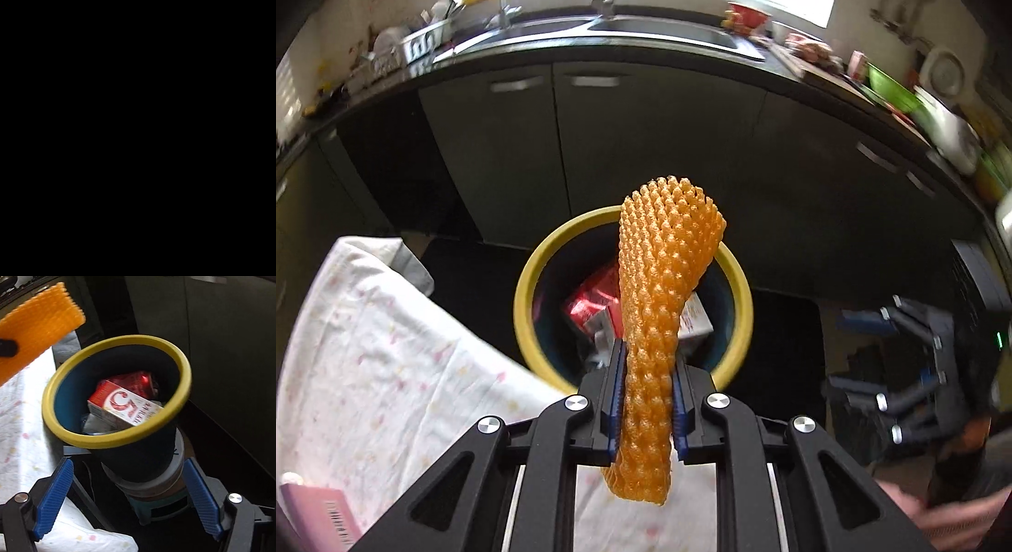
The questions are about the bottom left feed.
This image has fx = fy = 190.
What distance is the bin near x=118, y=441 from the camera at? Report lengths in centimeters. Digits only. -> 20.4
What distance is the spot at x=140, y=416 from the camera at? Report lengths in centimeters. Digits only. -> 27.9
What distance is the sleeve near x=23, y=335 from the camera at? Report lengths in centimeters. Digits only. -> 15.1
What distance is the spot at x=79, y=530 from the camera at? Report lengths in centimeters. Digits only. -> 15.8
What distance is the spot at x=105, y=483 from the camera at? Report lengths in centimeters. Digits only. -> 83.0
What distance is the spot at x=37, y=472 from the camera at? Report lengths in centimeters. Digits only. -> 16.7
